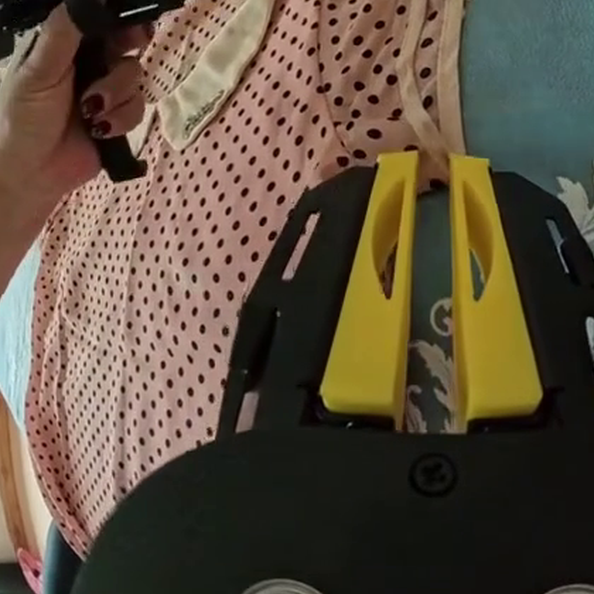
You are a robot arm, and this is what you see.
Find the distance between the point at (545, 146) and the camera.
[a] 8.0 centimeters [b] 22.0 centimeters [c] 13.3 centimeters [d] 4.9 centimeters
c
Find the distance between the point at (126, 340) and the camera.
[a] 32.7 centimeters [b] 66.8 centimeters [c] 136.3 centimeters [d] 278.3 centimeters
a
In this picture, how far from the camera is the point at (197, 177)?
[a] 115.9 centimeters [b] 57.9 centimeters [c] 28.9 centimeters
c
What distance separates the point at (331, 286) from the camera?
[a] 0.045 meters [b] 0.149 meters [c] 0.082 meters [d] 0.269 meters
c
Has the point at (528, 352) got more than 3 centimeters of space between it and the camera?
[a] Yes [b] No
a
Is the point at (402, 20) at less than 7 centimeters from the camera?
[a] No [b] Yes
a
